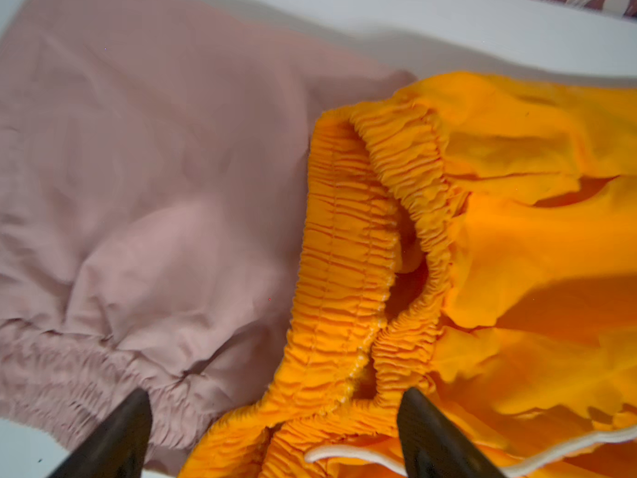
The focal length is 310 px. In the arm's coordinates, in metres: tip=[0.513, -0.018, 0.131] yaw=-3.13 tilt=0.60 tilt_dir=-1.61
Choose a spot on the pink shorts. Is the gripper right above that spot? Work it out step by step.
Pink shorts: at (119, 172)
Spot straight below the gripper: (264, 343)
Gap right in the picture ~ -0.080 m
Gap up in the picture ~ 0.088 m
Picture right, in the arm's axes = (cos(yaw), sin(yaw)) = (cos(-3.13), sin(-3.13)) = (-1.000, -0.012)
Picture up, in the arm's axes = (-sin(yaw), cos(yaw)) = (0.012, -1.000)
Move = gap right * picture right + gap up * picture up = -0.080 * (-1.000, -0.012) + 0.088 * (0.012, -1.000) = (0.081, -0.087) m
Goal = tip + move = (0.513, -0.018) + (0.081, -0.087) = (0.594, -0.105) m
Distance to move = sqrt(0.081**2 + (-0.087)**2) = 0.119 m
Lined up (within 0.02 m)? 0.119 >= 0.02, so no
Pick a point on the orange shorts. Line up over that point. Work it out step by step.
Orange shorts: at (574, 252)
Spot straight below the gripper: (264, 343)
Gap right in the picture ~ 0.186 m
Gap up in the picture ~ 0.046 m
Picture right, in the arm's axes = (cos(yaw), sin(yaw)) = (cos(-3.13), sin(-3.13)) = (-1.000, -0.012)
Picture up, in the arm's axes = (-sin(yaw), cos(yaw)) = (0.012, -1.000)
Move = gap right * picture right + gap up * picture up = 0.186 * (-1.000, -0.012) + 0.046 * (0.012, -1.000) = (-0.185, -0.048) m
Goal = tip + move = (0.513, -0.018) + (-0.185, -0.048) = (0.328, -0.066) m
Distance to move = sqrt((-0.185)**2 + (-0.048)**2) = 0.191 m
Lined up to begin with (within 0.02 m)? 0.191 >= 0.02, so no
